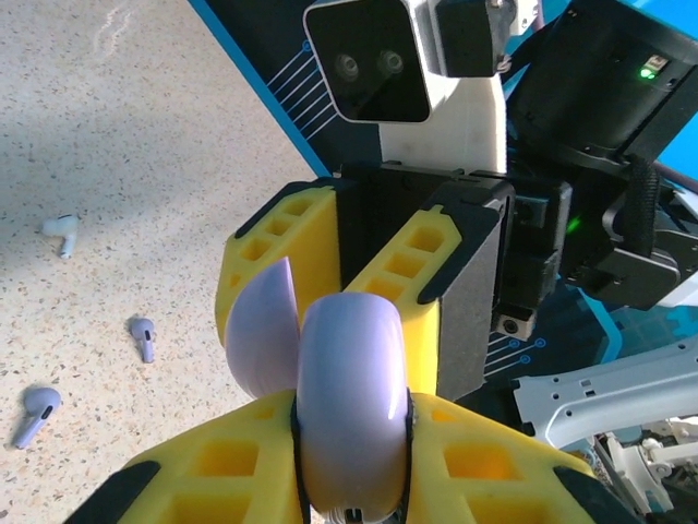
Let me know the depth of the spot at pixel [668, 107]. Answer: about 175 mm
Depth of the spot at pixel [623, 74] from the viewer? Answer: about 162 mm
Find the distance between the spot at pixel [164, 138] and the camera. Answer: about 441 mm
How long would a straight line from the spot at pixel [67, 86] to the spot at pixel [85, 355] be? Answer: about 251 mm
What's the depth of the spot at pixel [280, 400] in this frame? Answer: about 81 mm
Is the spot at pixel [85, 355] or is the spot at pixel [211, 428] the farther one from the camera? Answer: the spot at pixel [85, 355]
